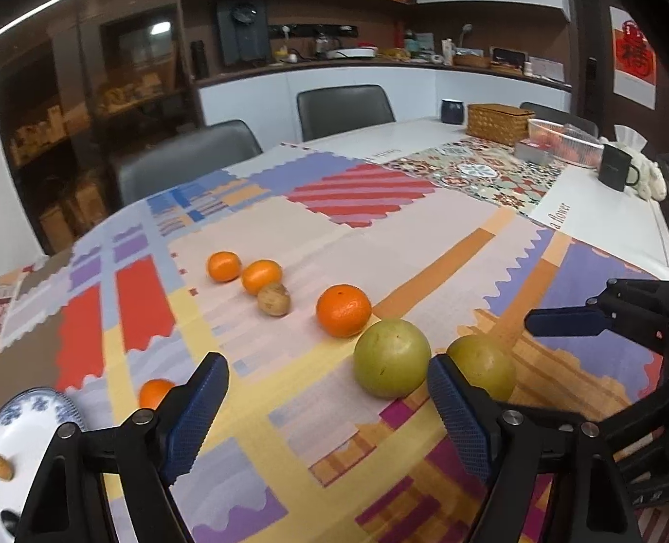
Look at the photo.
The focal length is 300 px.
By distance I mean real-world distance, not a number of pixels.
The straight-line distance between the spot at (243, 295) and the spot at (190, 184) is 0.443m.
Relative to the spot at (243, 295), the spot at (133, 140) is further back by 0.688m.
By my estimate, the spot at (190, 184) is 0.583m from the camera.
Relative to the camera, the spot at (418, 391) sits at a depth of 0.181m.
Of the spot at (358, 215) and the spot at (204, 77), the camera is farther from the spot at (204, 77).
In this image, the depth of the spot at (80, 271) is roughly 0.349m.
